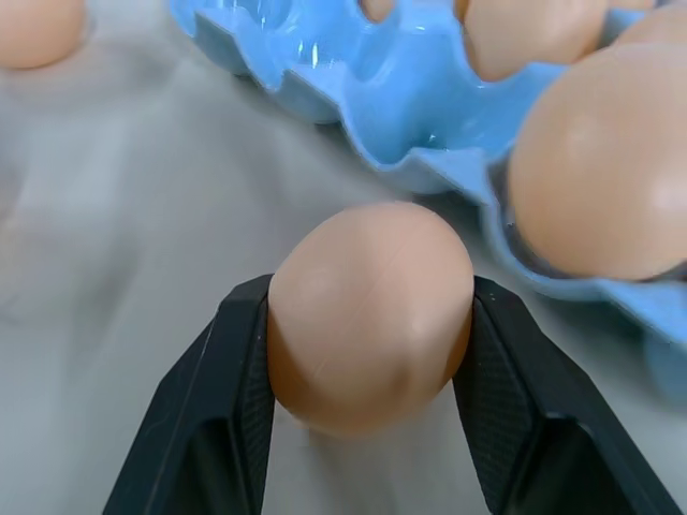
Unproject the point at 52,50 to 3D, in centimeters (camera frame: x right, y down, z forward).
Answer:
(-11.5, -8.2, 16.9)

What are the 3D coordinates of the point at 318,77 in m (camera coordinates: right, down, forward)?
(-0.006, -0.051, 0.121)

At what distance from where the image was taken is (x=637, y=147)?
0.075m

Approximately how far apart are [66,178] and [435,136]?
0.410 ft

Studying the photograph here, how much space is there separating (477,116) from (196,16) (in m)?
0.102

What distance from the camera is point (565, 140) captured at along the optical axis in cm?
8.6

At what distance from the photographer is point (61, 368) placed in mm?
105

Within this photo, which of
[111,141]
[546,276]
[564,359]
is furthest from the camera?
[111,141]

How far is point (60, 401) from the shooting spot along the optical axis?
10.0 cm

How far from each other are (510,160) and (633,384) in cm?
6.1

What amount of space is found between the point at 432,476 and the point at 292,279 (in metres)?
0.051

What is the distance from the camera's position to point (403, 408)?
73mm

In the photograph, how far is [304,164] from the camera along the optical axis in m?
0.148

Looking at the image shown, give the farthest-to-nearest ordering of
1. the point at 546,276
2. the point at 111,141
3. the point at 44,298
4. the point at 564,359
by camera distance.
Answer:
the point at 111,141, the point at 44,298, the point at 546,276, the point at 564,359

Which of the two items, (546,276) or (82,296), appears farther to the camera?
(82,296)

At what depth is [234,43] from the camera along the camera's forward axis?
0.145m

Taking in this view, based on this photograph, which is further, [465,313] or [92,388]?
[92,388]

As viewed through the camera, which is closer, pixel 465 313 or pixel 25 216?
pixel 465 313

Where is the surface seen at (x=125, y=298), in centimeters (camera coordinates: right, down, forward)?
(-5.9, 1.2, 11.7)

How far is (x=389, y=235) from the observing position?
77 mm

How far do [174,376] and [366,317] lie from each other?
0.031 meters

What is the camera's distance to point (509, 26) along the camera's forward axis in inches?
4.99
